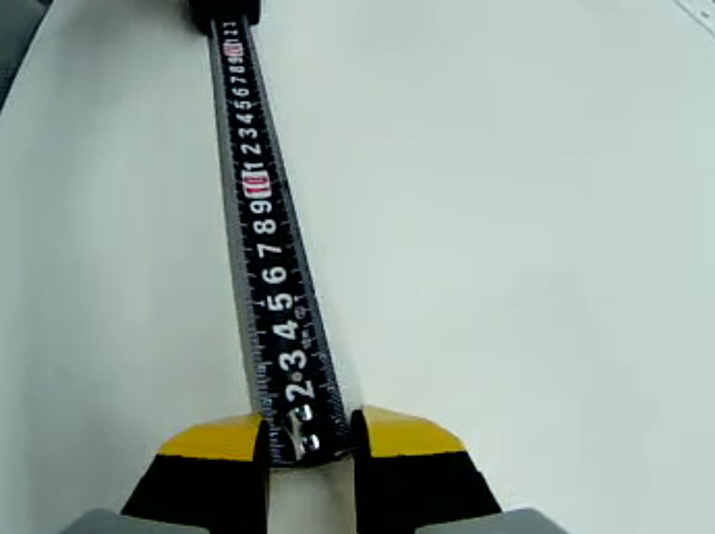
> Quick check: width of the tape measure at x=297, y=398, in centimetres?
2.5
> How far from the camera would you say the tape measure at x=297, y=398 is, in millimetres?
121
